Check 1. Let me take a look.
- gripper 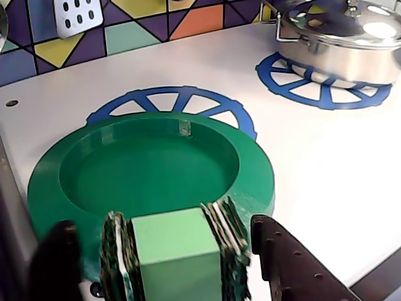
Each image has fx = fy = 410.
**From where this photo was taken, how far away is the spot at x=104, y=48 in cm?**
36.6 cm.

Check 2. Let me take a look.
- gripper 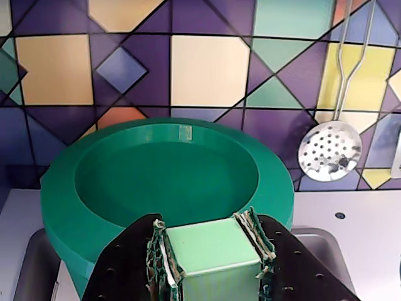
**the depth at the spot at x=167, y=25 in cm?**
31.0 cm.

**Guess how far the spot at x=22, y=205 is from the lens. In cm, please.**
36.7 cm.

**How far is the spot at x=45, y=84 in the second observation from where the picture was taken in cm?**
33.2 cm.

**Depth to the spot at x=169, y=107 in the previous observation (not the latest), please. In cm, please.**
29.0 cm.

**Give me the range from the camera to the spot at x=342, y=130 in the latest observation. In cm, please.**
35.0 cm.

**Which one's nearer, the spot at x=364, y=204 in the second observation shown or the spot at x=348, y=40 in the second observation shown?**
The spot at x=348, y=40 in the second observation shown.

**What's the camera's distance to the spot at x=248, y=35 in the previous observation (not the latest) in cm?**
42.1 cm.

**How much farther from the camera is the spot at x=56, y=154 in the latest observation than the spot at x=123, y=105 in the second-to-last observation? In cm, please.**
7.0 cm.

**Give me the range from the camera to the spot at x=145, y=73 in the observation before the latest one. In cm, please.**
33.9 cm.

